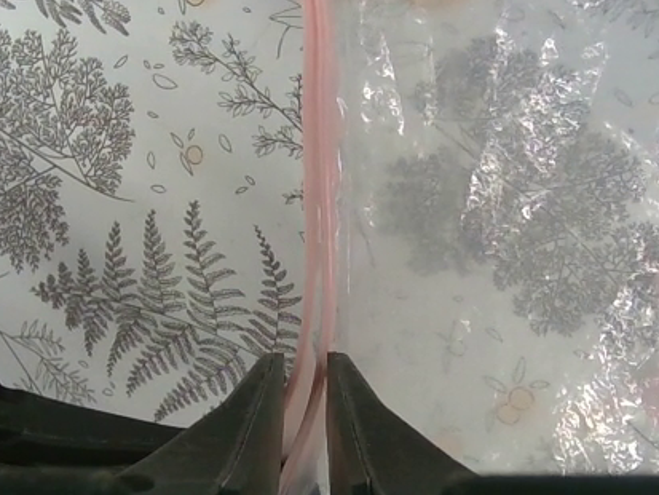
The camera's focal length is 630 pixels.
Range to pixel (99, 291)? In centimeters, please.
I'd say 27.3 cm.
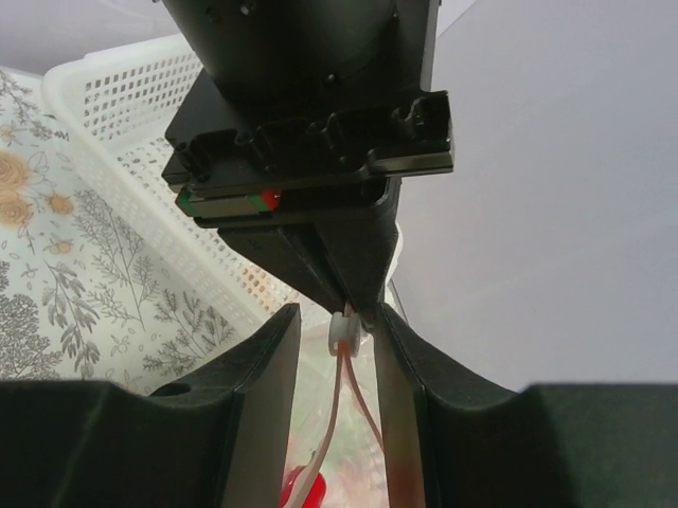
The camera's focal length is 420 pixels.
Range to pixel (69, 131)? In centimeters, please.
I'd say 32.3 cm.
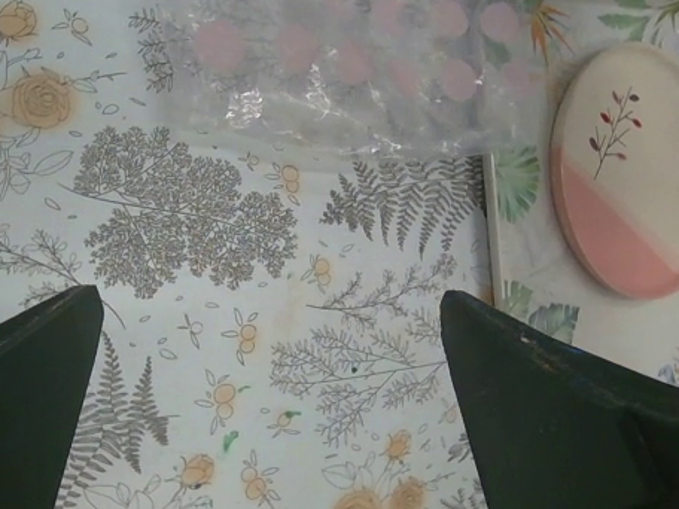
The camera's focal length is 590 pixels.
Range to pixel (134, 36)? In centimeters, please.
I'd say 29.3 cm.
